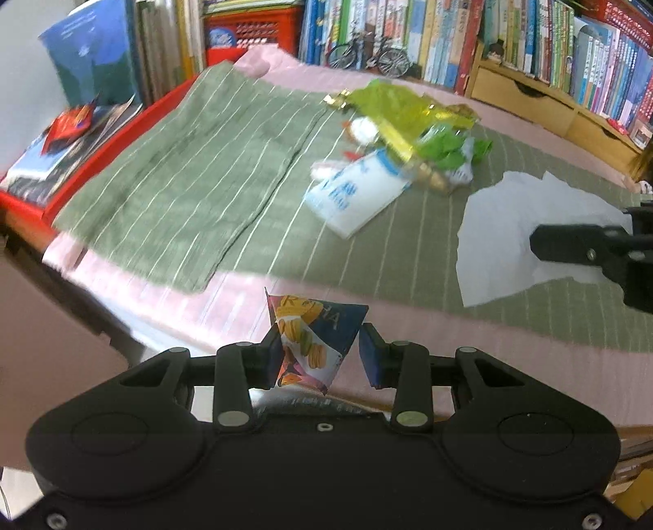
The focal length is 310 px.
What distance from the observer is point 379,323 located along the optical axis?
23.3 centimetres

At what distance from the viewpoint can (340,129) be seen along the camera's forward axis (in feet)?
1.264

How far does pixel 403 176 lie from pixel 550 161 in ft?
1.034

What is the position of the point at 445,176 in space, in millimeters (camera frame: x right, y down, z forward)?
(132, -89, 308)

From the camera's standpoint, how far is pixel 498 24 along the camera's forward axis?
1.339 feet

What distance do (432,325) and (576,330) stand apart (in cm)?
16.8

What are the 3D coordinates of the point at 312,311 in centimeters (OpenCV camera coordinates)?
(-0.6, 2.6, 14.7)

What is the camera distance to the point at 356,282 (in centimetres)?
25.3

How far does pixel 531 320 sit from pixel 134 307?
1.188 ft

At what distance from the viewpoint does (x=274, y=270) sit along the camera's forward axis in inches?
10.10

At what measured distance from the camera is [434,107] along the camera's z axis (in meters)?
0.375

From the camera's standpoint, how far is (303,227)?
0.930 ft

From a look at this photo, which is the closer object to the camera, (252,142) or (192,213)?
(192,213)

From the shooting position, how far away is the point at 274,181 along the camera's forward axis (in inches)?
12.41

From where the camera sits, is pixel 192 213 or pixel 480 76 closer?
pixel 192 213

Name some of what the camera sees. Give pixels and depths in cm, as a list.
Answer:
- pink sheet [228, 301]: 23.9 cm
- green striped blanket [183, 171]: 32.6 cm
- dark snack wrapper [314, 338]: 14.0 cm
- red basket [249, 32]: 50.7 cm
- model bicycle [367, 55]: 53.3 cm

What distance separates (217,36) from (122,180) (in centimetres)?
47.4

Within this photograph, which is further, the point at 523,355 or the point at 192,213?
the point at 192,213
